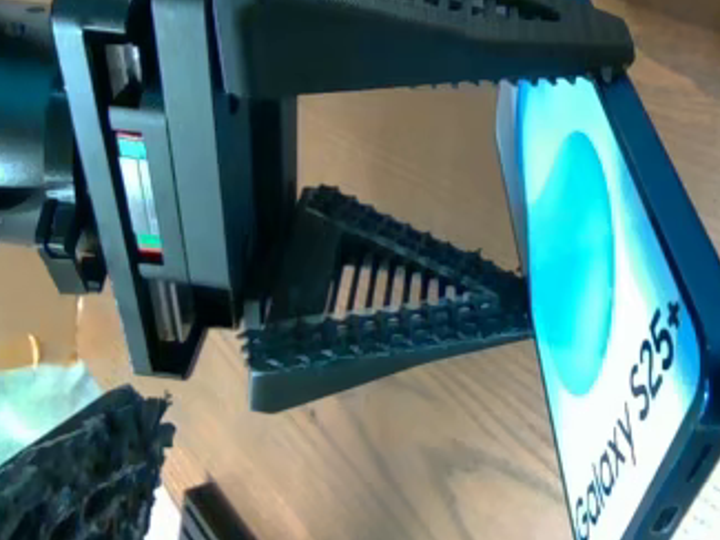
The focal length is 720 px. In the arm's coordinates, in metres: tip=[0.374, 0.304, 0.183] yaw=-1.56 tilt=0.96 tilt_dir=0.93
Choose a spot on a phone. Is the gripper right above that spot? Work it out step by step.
Phone: at (634, 302)
Where the gripper would land: (619, 387)
Error right in the image ≈ 0.005 m
Error up in the image ≈ 0.015 m
Image right, in the arm's axes = (cos(yaw), sin(yaw)) = (cos(-1.56), sin(-1.56)) = (0.011, -1.000)
Image up, in the arm's axes = (-sin(yaw), cos(yaw)) = (1.000, 0.011)
Move = error right · image right + error up · image up = 0.005 · (0.011, -1.000) + 0.015 · (1.000, 0.011) = (0.015, -0.005) m
Target = tip + move = (0.374, 0.304) + (0.015, -0.005) = (0.389, 0.299) m
Distance to move = √(0.015² + (-0.005)²) = 0.016 m
Lined up (within 0.02 m)? 0.016 < 0.02, so yes
